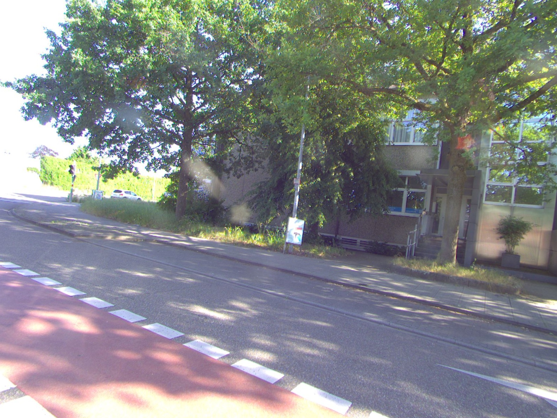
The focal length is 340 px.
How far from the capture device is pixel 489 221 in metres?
16.5

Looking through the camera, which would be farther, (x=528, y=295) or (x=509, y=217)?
(x=509, y=217)

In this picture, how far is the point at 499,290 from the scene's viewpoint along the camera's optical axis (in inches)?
350

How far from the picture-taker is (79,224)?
13624 millimetres

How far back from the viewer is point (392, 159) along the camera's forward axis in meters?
19.2

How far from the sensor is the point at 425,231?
15313mm

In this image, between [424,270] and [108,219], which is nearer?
[424,270]

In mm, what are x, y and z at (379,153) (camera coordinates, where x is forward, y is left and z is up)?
(14584, -4273, 2257)

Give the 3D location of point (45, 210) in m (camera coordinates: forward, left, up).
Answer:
(18.67, 12.61, -0.09)

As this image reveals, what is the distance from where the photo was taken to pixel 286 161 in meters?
14.5

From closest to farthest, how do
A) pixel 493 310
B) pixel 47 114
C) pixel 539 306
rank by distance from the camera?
pixel 493 310
pixel 539 306
pixel 47 114

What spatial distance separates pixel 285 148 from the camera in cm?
1403

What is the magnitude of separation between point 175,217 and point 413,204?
48.1 ft

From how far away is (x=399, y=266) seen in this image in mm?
10351

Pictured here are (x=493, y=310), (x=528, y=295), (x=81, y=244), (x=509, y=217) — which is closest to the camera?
(x=493, y=310)

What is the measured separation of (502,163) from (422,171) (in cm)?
306

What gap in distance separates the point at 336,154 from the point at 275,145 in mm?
2637

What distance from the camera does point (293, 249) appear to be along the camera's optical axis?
480 inches

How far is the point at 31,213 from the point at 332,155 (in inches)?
558

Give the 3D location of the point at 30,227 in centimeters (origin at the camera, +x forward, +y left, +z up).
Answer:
(1231, 885, -65)

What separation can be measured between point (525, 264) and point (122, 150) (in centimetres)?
2030

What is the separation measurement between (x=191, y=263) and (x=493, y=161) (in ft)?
41.2

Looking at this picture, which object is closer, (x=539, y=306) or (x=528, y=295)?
(x=539, y=306)
